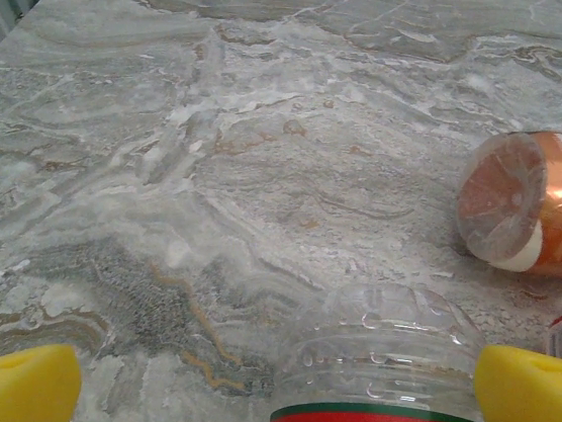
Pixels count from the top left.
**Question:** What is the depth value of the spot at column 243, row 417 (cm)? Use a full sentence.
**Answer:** Along the camera's viewing axis, the spot at column 243, row 417 is 14.3 cm out.

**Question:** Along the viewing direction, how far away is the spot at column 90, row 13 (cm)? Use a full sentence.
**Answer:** Seen from the camera, the spot at column 90, row 13 lies at a depth of 34.3 cm.

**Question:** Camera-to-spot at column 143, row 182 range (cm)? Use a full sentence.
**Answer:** The z-distance from the camera to the spot at column 143, row 182 is 21.6 cm.

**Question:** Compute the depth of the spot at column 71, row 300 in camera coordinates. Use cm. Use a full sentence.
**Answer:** The distance between the camera and the spot at column 71, row 300 comes out to 17.1 cm.

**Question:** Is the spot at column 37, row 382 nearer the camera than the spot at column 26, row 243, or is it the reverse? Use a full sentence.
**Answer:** Depth-wise, of the spot at column 37, row 382 and the spot at column 26, row 243, the nearer is the spot at column 37, row 382.

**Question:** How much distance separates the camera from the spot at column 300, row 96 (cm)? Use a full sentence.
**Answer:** The spot at column 300, row 96 has a depth from the camera of 26.9 cm.

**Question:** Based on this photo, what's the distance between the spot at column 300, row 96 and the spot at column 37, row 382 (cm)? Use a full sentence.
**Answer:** The 3D distance between the spot at column 300, row 96 and the spot at column 37, row 382 comes to 23.0 cm.

